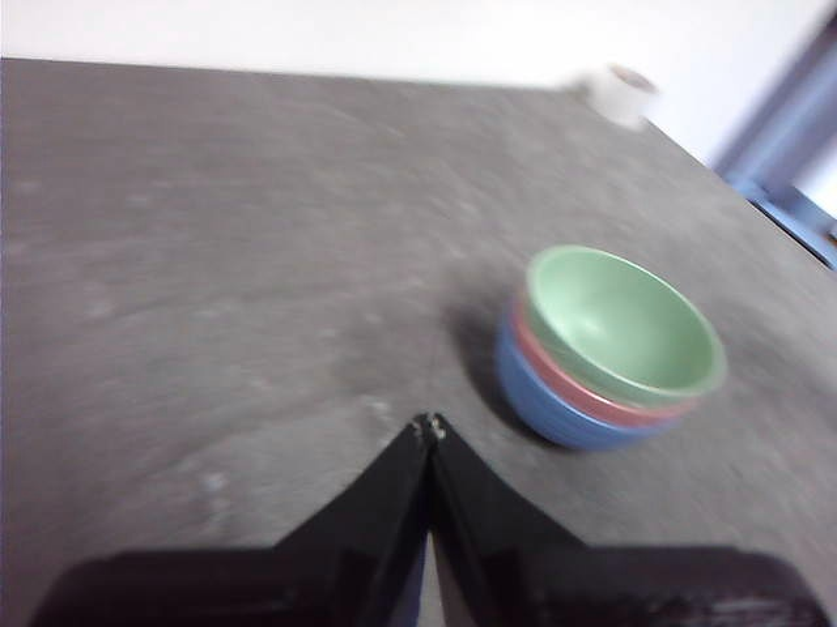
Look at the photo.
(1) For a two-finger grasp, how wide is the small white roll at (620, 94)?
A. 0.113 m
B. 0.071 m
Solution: A. 0.113 m
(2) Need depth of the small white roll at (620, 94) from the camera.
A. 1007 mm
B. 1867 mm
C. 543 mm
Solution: A. 1007 mm
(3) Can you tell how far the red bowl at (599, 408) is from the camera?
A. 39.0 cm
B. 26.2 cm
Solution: A. 39.0 cm
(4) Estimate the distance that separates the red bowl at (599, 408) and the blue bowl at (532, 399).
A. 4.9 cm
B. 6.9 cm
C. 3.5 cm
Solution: A. 4.9 cm
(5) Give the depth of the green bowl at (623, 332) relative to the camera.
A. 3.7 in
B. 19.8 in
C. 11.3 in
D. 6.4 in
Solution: B. 19.8 in
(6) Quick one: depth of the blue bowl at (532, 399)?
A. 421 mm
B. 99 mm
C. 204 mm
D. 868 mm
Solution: A. 421 mm
